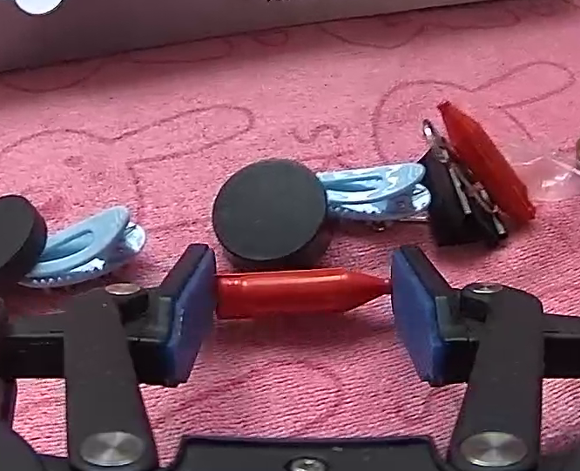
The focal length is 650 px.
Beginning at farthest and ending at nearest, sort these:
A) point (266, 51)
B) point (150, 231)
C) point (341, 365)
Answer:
point (266, 51) > point (150, 231) > point (341, 365)

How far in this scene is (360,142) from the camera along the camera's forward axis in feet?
0.732

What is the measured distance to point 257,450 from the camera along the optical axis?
2.63 inches

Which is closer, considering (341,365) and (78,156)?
(341,365)

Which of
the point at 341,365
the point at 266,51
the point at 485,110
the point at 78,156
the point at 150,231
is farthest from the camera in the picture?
the point at 266,51

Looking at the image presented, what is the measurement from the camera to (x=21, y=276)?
169 mm

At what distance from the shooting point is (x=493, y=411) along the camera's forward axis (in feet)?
0.238

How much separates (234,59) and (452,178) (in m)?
0.112

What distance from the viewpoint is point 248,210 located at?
0.182 metres

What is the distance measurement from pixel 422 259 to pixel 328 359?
1.76 inches

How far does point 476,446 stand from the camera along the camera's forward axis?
0.066 metres

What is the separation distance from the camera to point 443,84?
0.816ft

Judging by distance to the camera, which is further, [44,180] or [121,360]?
[44,180]

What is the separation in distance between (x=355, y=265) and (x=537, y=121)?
4.01 inches

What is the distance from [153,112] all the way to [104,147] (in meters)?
0.025

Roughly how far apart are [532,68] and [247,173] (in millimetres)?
145

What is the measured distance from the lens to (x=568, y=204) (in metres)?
0.202

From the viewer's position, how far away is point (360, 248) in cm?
19.1

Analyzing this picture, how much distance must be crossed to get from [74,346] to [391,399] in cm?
9.3

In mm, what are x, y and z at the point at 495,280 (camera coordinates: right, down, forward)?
(59, 14, 182)

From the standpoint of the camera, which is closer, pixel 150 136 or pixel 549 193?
pixel 549 193

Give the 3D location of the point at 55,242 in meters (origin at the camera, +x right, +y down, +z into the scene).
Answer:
(-0.066, 0.004, 0.176)

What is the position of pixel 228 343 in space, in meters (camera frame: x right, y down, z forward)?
(-0.016, 0.029, 0.170)
